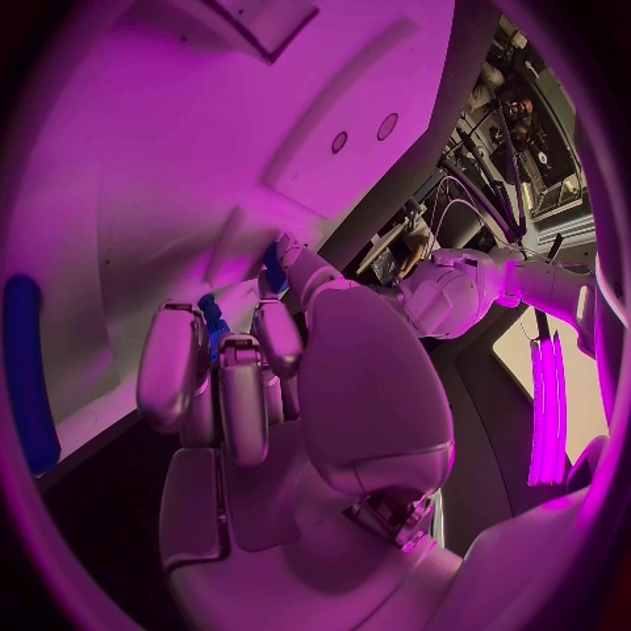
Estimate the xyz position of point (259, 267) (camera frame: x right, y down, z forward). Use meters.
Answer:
(-0.041, -0.031, 0.138)

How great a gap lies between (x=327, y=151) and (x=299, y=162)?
0.02 meters

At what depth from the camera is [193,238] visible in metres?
0.07

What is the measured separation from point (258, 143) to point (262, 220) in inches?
1.57

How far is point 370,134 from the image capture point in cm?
9.4

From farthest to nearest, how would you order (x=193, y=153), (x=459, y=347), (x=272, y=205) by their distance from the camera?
(x=459, y=347) → (x=272, y=205) → (x=193, y=153)

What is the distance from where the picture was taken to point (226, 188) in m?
0.07

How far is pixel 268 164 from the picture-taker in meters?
0.08

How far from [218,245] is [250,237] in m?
0.02

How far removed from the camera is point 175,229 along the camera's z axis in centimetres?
6.2

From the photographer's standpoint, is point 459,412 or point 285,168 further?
point 459,412

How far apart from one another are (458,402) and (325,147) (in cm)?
244.0

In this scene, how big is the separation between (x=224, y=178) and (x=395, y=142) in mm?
154

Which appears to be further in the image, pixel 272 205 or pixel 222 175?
pixel 272 205

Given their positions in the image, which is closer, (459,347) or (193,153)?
(193,153)

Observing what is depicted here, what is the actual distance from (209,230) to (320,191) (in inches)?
3.05

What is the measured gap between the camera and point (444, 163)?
0.38m

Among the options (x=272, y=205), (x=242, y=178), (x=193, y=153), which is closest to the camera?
(x=193, y=153)

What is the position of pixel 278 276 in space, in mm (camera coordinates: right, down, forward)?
(-22, -21, 121)

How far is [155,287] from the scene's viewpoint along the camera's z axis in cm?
7.3

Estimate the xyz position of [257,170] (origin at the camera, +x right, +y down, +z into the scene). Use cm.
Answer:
(-2.6, -5.6, 7.3)

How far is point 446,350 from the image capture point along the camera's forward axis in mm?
2401

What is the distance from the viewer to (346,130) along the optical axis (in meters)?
0.08
